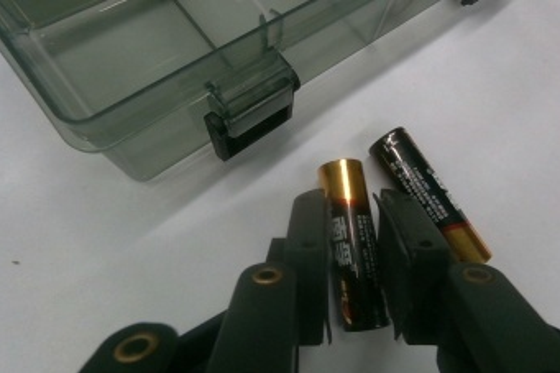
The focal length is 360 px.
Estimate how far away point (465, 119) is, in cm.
13.6
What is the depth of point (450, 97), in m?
0.14
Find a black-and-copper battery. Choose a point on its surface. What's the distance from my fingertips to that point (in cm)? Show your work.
Where the fingertips would meet: at (349, 221), depth: about 11.4 cm
Black-and-copper battery: at (396, 153), depth: about 11.2 cm
Forward = object depth - fingertip depth = 11.2 - 11.4 = -0.2 cm
Right of the fingertips: about 1.5 cm
Down from the fingertips: about -2.1 cm
Distance = sqrt(forward^2 + right^2 + down^2) = sqrt((-0.2)^2 + 1.5^2 + (-2.1)^2) = 2.6 cm
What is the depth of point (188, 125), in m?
0.09
